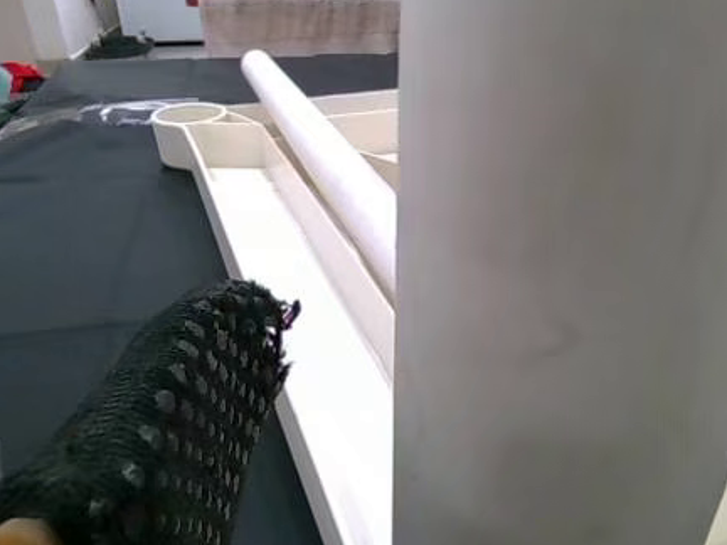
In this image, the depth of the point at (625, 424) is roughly 6.4 cm.
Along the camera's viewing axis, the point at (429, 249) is 6.9 cm out.
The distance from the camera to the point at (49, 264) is 38.7 cm.
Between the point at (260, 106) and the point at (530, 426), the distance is 47.2 cm.
